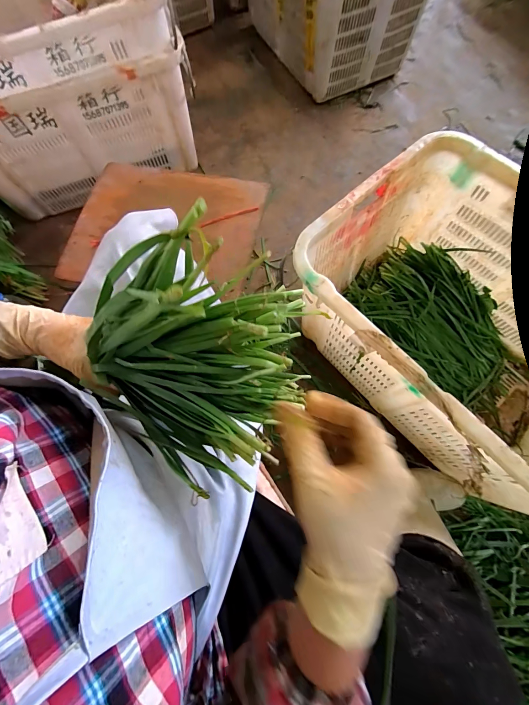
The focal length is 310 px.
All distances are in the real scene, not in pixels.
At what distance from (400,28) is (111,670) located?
1498 mm

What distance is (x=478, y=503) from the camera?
0.690 meters

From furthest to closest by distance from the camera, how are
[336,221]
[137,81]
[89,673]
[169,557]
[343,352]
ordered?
[137,81] > [343,352] > [336,221] > [169,557] > [89,673]

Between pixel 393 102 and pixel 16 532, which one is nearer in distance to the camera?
pixel 16 532

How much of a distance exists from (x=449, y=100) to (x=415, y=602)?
1.398 meters

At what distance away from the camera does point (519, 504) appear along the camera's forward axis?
0.533 metres

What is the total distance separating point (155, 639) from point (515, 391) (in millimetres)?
889

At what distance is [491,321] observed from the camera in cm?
77.5

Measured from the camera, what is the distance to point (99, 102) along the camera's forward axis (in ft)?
2.411

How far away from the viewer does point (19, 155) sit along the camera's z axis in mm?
782

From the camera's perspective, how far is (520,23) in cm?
104.8

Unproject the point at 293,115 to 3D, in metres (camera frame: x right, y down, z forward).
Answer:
(0.104, -0.850, 1.094)

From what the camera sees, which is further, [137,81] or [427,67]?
[427,67]

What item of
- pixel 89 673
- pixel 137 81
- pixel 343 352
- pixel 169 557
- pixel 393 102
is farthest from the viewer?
pixel 393 102

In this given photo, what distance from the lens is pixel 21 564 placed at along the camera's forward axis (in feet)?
0.543

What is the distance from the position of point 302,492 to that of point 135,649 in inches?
5.16

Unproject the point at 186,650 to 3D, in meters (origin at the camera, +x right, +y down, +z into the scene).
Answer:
(-0.053, 0.203, 0.208)

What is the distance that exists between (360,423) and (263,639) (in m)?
0.175

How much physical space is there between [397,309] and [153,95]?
834 mm

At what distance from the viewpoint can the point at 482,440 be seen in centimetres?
43.0

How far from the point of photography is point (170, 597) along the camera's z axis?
20.7cm

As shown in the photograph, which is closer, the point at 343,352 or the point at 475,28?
the point at 343,352

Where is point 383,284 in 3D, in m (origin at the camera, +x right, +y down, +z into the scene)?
(0.309, -0.177, 0.796)
